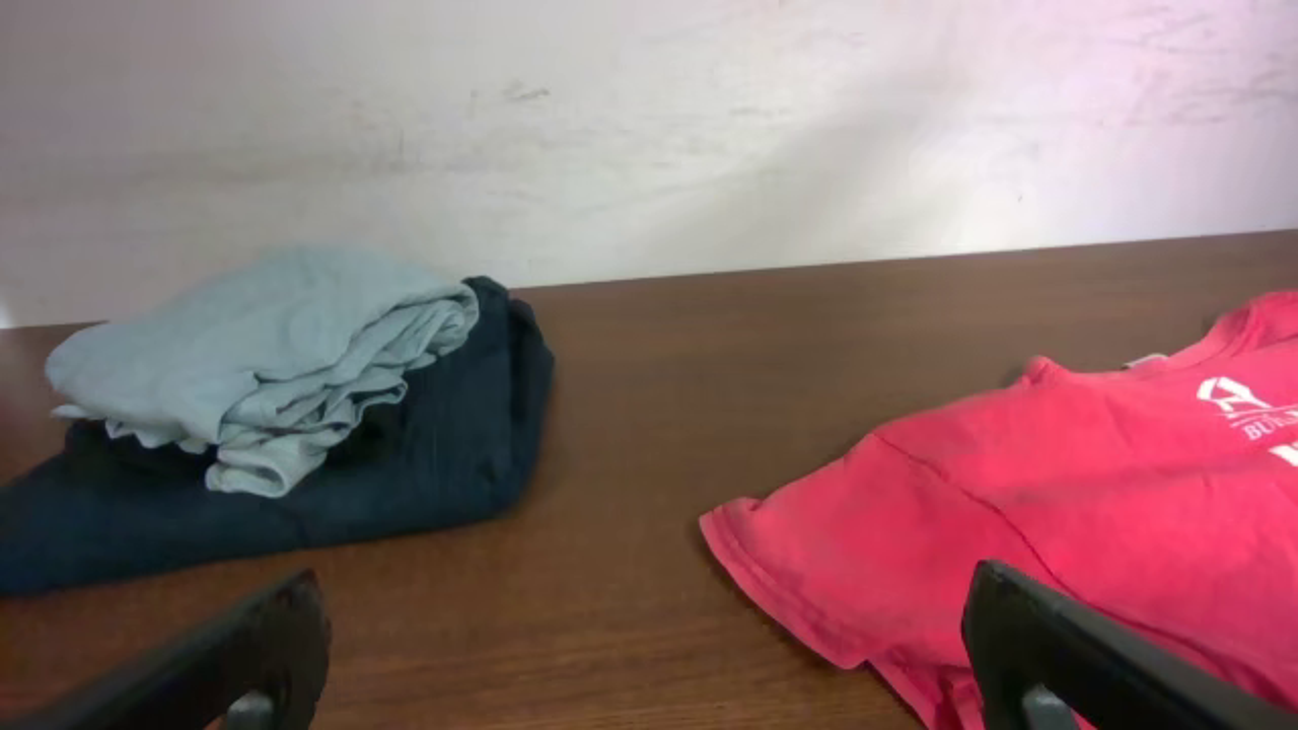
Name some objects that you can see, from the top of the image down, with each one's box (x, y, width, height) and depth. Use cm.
light gray cloth: [47, 247, 432, 250]; 33.3 cm
dark blue folded cloth: [0, 278, 554, 316]; 34.5 cm
red t-shirt: [700, 292, 598, 436]; 29.9 cm

